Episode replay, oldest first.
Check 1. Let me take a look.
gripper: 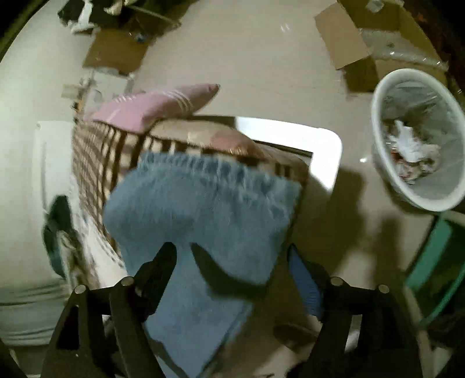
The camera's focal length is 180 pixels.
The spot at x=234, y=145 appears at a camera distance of 15 centimetres.
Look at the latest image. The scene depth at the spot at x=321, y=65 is 40 centimetres.
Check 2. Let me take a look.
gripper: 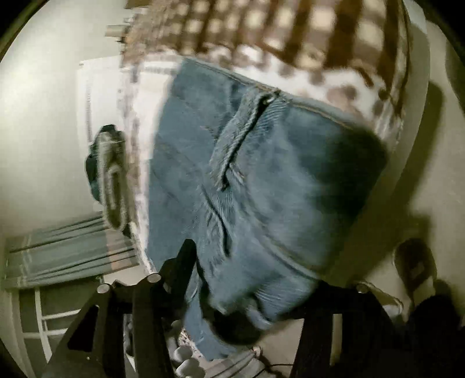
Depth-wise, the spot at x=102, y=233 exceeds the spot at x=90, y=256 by 28 centimetres.
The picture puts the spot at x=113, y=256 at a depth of 159 centimetres.
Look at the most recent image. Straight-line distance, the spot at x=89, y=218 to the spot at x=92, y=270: 79 centimetres.
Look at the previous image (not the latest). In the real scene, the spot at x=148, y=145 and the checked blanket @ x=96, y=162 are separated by 17 centimetres, point to point.
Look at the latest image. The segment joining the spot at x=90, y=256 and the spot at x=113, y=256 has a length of 30 centimetres.
